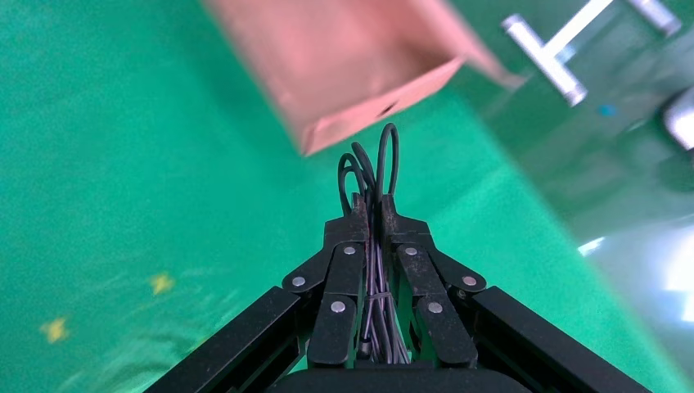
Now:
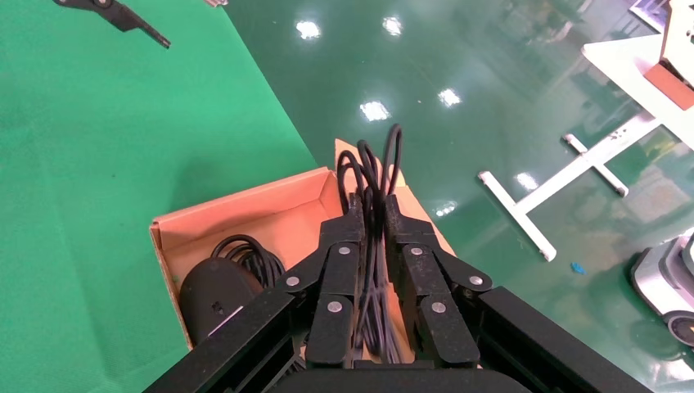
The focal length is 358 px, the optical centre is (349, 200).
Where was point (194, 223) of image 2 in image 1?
out of view
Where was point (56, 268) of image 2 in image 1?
out of view
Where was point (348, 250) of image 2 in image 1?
on the gripper
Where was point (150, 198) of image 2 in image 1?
out of view
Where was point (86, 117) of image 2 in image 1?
out of view
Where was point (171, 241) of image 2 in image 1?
out of view
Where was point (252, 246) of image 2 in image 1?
out of view
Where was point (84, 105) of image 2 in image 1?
out of view
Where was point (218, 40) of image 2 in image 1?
out of view
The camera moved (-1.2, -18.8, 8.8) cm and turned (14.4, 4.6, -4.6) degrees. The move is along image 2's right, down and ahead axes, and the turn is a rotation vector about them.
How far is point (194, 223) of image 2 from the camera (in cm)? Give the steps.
In image 1: out of view, so can't triangulate
Estimated depth ≈ 30.3 cm
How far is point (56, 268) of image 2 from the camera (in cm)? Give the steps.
In image 1: out of view, so can't triangulate
Estimated depth ≈ 27.8 cm
